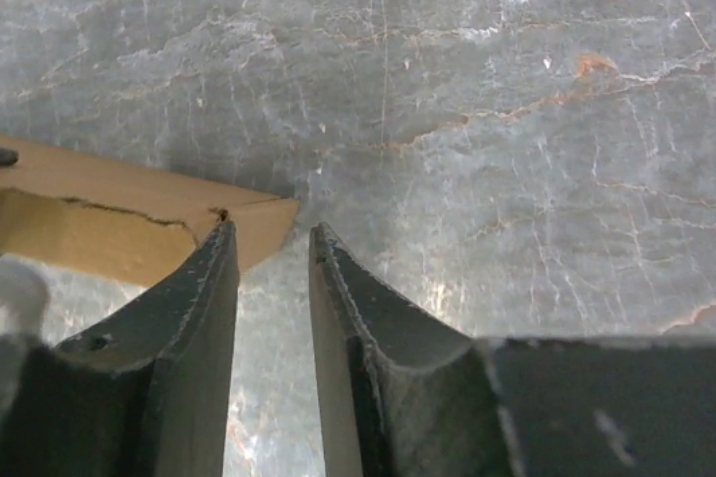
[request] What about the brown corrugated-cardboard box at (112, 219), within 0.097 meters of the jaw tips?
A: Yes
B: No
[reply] A: Yes
